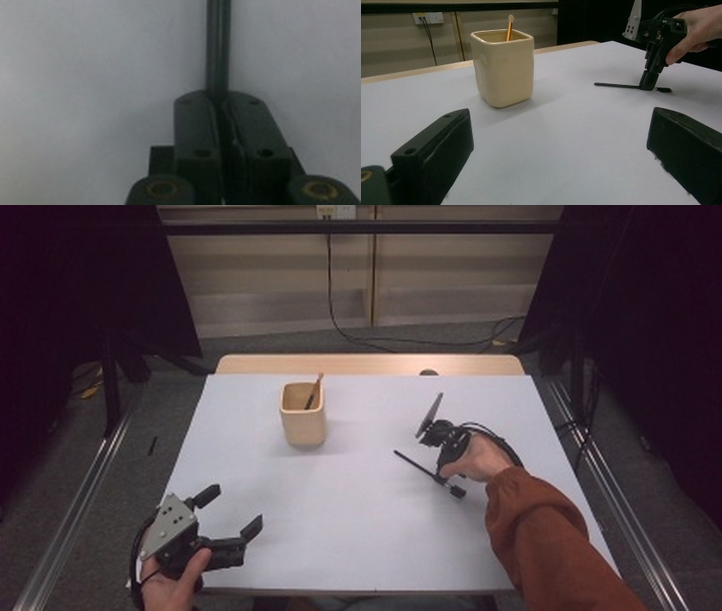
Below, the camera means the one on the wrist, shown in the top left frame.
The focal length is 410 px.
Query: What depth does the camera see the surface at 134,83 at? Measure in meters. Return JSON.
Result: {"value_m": 0.110}
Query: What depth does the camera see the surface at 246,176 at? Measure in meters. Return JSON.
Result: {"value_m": 0.074}
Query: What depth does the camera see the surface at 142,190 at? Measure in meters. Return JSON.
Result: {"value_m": 0.069}
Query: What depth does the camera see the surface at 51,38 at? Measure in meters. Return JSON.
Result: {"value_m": 0.109}
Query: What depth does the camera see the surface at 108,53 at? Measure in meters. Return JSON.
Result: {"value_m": 0.108}
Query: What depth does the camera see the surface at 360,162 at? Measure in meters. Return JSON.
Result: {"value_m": 0.109}
